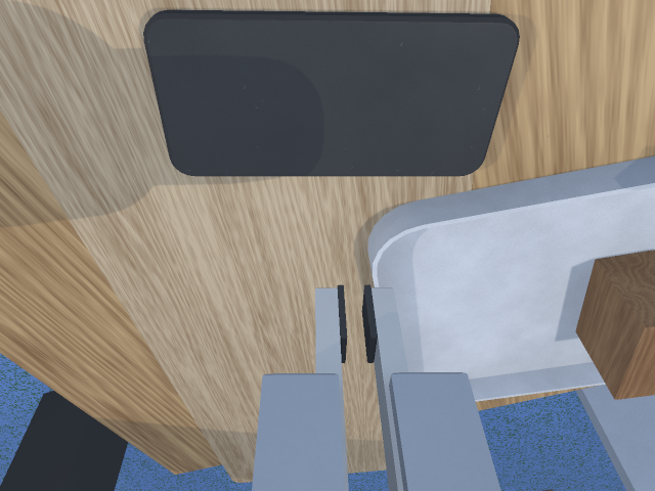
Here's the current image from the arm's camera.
In this photo, does the spot at (264,195) lie less than 12 in from the point the shot was taken from? Format: JSON -> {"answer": true}
Please report the distance between the lens and the tray at (543,261). In inches, please. Format: JSON -> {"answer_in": 10.5}
Tell me the distance from the camera to the spot at (639,344). In inches, please. Format: JSON -> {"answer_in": 9.3}
Answer this for the image: the block at (641,324) closer to the camera than the phone at (329,90)? Format: JSON -> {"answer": false}
Need depth of the spot at (197,484) from the camera. In inches, please. Format: JSON -> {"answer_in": 80.4}
Distance of the spot at (368,437) from the lens in inches? Format: JSON -> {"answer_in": 15.9}
What is the depth value of the spot at (349,223) in inches? Format: JSON -> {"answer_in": 9.6}
Need to know if the spot at (108,484) is further from the camera than the spot at (551,105). Format: JSON -> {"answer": true}
